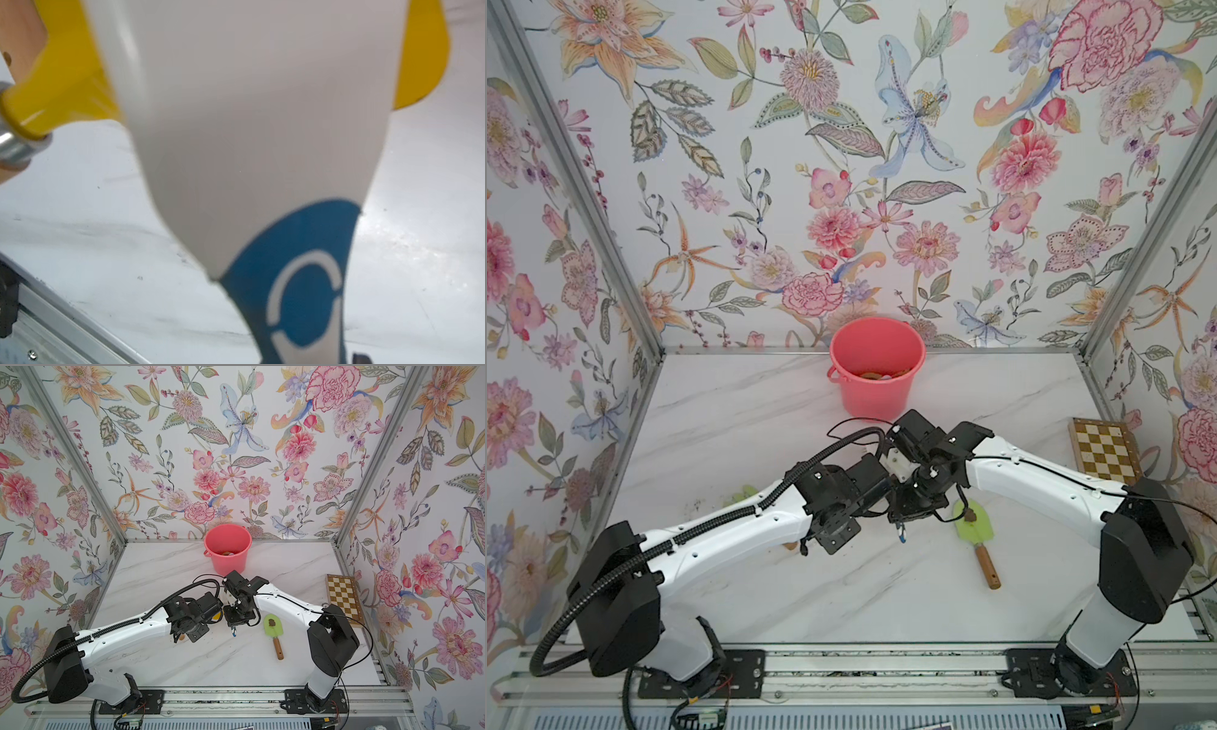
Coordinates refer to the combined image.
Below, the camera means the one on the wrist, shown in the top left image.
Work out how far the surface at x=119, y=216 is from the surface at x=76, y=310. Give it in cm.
About 10.4 centimetres, straight-line.
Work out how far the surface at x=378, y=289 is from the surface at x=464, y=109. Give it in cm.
About 9.2 centimetres, straight-line.
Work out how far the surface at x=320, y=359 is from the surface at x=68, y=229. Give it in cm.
About 25.7 centimetres, straight-line.
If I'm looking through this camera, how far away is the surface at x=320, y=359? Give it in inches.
It's about 2.5 inches away.
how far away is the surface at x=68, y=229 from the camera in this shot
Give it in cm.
The depth is 28.6 centimetres.
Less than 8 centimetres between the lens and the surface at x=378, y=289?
no
